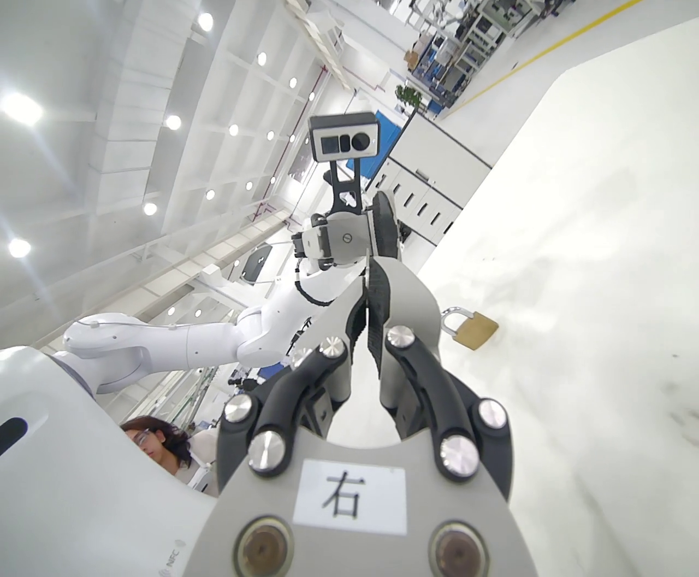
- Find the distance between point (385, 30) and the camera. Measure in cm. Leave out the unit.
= 478.1
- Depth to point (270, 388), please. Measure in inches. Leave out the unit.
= 3.1
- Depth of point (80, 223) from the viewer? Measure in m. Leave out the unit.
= 2.798
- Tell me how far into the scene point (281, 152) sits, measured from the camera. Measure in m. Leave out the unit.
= 6.034
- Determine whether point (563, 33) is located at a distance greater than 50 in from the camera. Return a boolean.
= True
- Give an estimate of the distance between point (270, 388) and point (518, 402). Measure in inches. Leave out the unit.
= 9.2
